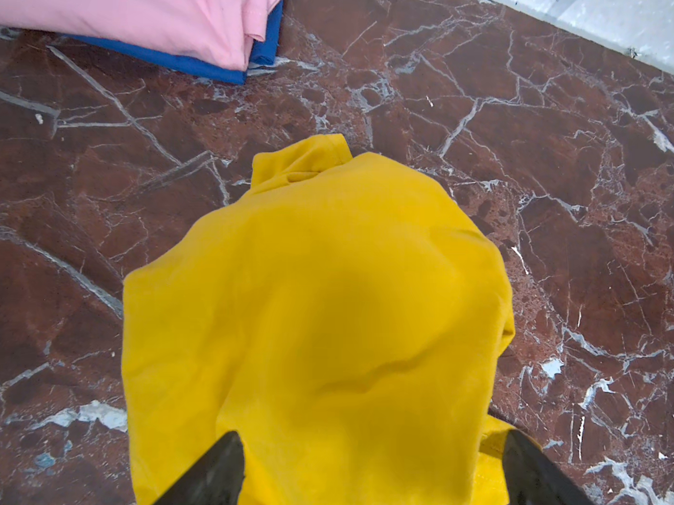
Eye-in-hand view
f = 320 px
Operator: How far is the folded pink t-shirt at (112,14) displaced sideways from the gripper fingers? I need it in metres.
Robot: 0.19 meters to the left
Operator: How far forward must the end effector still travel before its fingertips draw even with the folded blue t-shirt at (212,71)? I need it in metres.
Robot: about 0.25 meters
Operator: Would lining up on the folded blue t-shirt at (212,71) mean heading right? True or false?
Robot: false
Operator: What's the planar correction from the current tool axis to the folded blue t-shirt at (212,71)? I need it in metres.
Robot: 0.13 meters to the left, 0.10 meters up
